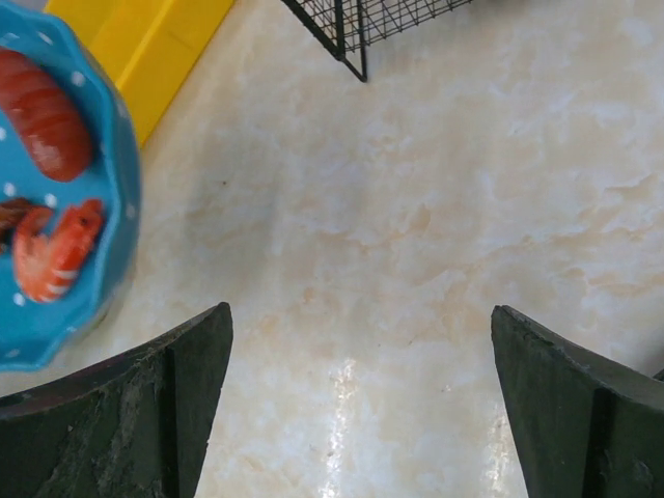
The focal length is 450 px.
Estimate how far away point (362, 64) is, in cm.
38.6
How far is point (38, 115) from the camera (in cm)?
20.9
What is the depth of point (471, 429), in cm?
29.2
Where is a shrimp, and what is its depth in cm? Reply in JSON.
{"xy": [47, 256], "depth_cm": 22.5}
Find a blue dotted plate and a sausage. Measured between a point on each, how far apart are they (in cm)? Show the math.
Blue dotted plate: at (1, 332), depth ≈ 25.4 cm
Sausage: at (25, 92), depth ≈ 21.1 cm
Difference across the image ≈ 13.1 cm
Depth difference = 25.4 - 21.1 = 4.3 cm
Total distance = √(difference across the image² + depth difference²) = √(13.1² + 4.3²) = 13.8 cm
